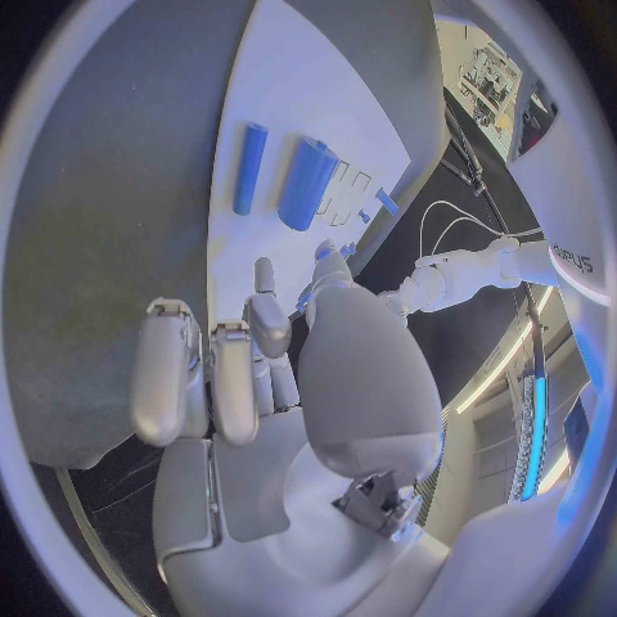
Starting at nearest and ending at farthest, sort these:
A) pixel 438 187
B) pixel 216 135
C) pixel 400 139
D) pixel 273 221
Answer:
pixel 216 135, pixel 273 221, pixel 400 139, pixel 438 187

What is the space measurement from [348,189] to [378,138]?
7.3cm

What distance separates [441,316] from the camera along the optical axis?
2.715 feet

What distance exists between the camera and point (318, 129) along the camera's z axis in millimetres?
111

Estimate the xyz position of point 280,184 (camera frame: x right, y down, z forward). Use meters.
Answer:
(-0.018, -0.083, 0.131)

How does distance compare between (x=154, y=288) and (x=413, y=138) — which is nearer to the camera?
(x=154, y=288)

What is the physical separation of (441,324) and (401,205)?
0.692 m

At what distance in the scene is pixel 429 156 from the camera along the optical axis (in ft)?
1.139

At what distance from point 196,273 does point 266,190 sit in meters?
0.084

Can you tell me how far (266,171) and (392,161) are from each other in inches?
9.48

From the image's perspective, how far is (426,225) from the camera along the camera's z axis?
0.603 m

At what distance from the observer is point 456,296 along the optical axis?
0.330 meters

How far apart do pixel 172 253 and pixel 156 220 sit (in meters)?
0.029

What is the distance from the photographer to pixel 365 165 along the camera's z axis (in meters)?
0.189

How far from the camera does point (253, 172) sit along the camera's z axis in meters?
0.091

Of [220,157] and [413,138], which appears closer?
[220,157]

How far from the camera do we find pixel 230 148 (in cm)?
8.3

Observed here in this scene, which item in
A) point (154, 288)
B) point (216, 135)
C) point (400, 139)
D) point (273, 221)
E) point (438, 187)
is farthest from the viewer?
point (438, 187)

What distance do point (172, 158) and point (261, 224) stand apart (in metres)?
0.091

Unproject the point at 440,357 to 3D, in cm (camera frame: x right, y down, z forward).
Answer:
(88.3, 25.7, 88.4)

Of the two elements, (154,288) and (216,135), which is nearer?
(216,135)

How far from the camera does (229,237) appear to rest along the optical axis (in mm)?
133

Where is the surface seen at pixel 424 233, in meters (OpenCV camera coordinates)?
(0.533, -0.260, 0.616)
